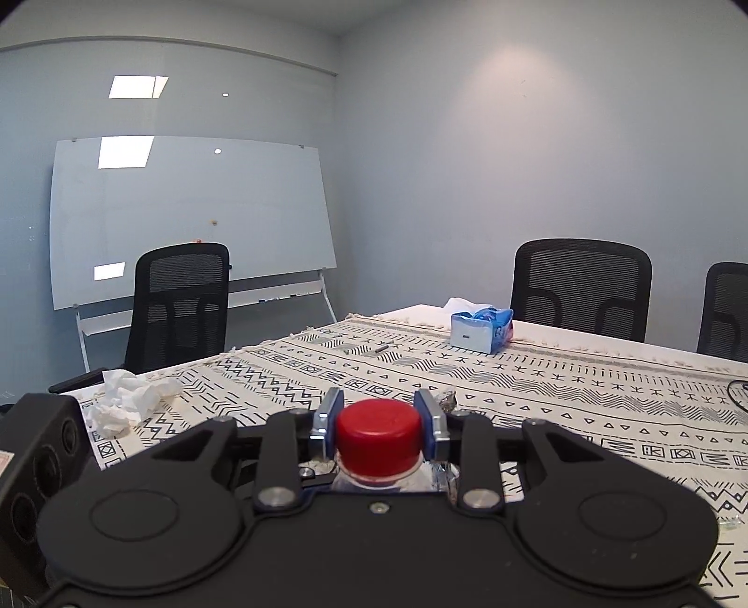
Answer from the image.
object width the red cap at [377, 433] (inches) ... 1
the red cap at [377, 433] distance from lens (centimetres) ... 11
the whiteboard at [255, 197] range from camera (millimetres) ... 2008
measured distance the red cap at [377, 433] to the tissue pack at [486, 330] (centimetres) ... 66
